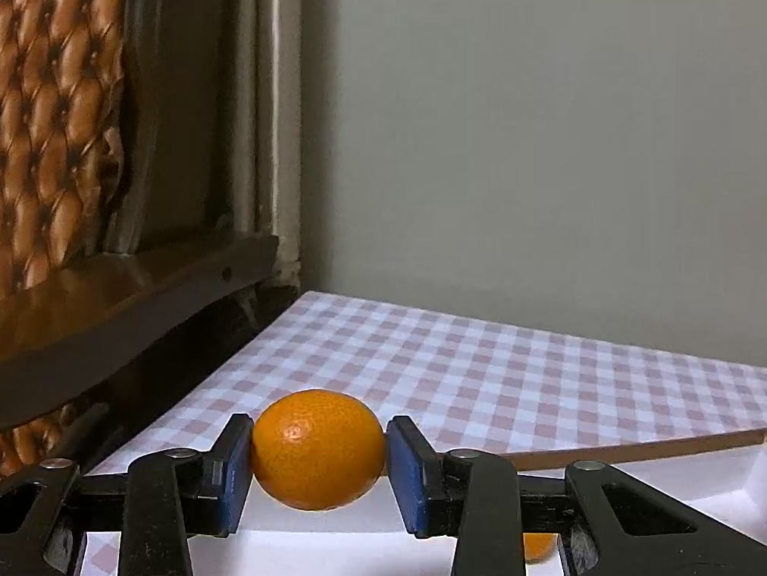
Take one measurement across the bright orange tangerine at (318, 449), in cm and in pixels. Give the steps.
Physical size ~ 2.9 cm
Edges: (318, 389), (318, 509)
Apparent size = 509 - 389 = 120 px
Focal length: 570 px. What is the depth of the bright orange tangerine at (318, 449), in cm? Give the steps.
Distance = focal length * physical size / apparent size = 570 * 2.9 / 120 = 13.8 cm
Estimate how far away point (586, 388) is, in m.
0.39
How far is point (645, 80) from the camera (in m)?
0.42
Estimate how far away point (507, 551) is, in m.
0.07
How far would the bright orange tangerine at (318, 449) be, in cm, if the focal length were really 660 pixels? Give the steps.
Distance = focal length * physical size / apparent size = 660 * 2.9 / 120 = 15.9 cm
